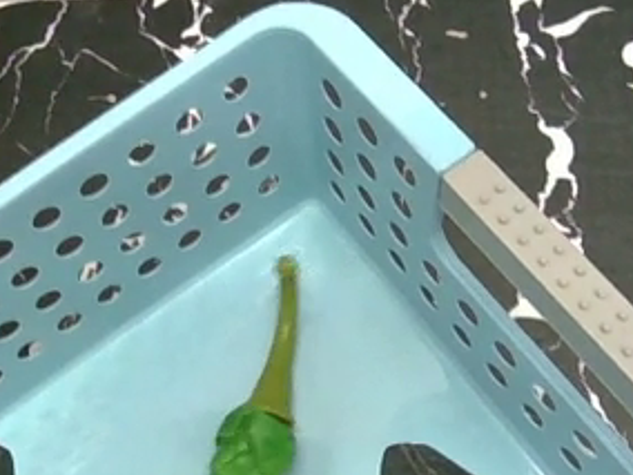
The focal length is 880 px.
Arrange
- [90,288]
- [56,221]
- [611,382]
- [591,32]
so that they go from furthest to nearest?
[591,32]
[90,288]
[56,221]
[611,382]

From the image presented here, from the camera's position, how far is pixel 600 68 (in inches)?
12.10

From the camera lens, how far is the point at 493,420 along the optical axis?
0.256 metres

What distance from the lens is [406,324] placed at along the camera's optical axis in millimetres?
272

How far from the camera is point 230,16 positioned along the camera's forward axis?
33.4 cm

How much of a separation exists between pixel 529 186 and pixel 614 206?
2.6 cm

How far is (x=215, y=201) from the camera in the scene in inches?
10.40

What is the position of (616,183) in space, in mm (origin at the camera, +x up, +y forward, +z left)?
(16, 288, -94)

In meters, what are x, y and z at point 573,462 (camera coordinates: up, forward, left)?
(-0.059, 0.230, -0.068)

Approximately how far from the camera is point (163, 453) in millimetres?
262

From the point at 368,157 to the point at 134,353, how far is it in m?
0.103

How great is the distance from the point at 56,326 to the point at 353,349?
92 mm

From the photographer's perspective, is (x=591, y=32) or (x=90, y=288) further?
(x=591, y=32)

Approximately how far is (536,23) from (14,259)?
0.194m

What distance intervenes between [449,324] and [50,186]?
11.6cm

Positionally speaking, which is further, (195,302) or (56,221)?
(195,302)

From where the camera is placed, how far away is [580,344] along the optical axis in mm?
179

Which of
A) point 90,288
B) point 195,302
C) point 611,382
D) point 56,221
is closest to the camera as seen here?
point 611,382

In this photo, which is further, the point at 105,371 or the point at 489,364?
the point at 105,371

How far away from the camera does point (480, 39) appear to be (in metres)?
0.318

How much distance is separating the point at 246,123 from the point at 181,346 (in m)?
0.072

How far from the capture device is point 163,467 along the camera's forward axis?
10.24 inches

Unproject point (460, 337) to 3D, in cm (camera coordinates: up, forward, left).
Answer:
(-2.9, 25.3, -4.1)
